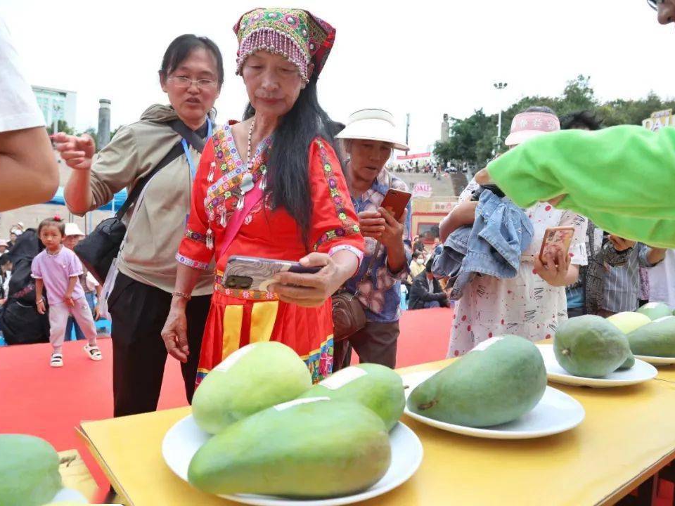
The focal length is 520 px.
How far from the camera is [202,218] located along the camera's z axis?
1.56 meters

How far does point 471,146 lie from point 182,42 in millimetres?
43216

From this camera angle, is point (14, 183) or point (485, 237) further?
point (485, 237)

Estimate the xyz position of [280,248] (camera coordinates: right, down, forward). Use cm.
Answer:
(-15, -1, 140)

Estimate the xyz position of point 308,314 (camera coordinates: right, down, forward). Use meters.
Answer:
(-0.08, 0.16, 1.39)

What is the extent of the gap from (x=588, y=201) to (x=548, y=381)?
0.66 metres

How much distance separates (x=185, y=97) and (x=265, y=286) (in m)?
1.09

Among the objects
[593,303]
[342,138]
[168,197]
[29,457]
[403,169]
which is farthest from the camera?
[403,169]

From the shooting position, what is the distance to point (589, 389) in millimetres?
1287

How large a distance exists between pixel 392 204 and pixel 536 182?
4.26 feet

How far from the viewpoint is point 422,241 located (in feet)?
35.9

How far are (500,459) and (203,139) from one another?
1.60 metres

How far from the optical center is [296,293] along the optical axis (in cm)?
114

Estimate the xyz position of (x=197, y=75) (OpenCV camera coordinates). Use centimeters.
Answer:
(-52, -66, 192)

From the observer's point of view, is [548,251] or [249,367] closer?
[249,367]

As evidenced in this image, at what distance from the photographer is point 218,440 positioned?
2.09 feet

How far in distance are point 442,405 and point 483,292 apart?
143cm

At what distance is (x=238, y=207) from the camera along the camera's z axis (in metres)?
1.40

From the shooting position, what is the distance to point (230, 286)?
1.11 meters

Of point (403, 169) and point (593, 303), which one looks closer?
point (593, 303)

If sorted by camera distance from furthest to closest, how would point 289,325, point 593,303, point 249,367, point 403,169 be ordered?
point 403,169 > point 593,303 > point 289,325 > point 249,367

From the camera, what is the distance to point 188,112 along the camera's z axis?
1944mm

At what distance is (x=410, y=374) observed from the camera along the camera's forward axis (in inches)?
49.2
